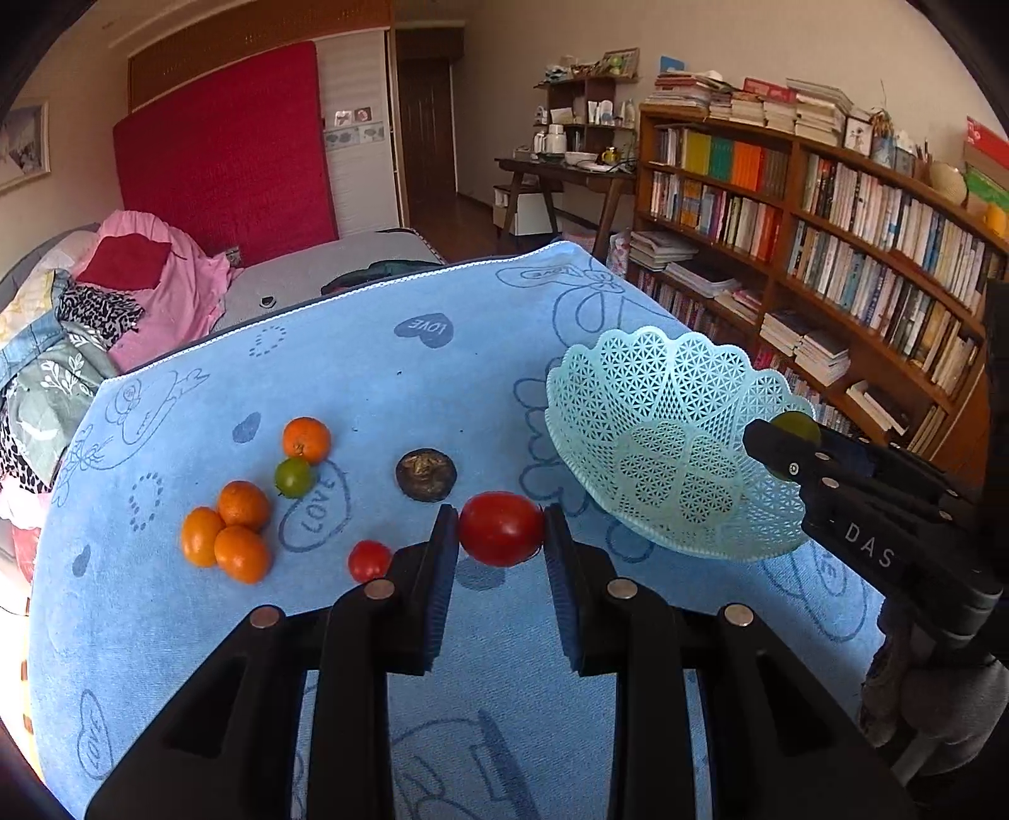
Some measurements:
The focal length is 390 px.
Input: To get to the blue cloth @ (391, 392), does the small red tomato @ (369, 561) need to travel up or down in the frame?
Options: up | down
Output: up
Input: To reach the small red tomato @ (369, 561), which way would the basket @ (656, 404) need to slide across the image, right or left?
Options: right | left
Output: left
Input: Move the small green fruit @ (294, 477), not the camera: which way, horizontally, gets it centred in the image?
Options: right | left
Output: right
Input: For the basket @ (656, 404) to reach the large red tomato @ (501, 528), which depth direction relative to the camera is needed: farther or closer?
Options: farther | closer
Output: closer
Input: relative to the large red tomato @ (501, 528), is the blue cloth @ (391, 392) down or up in the photo
Options: down | up
Output: up
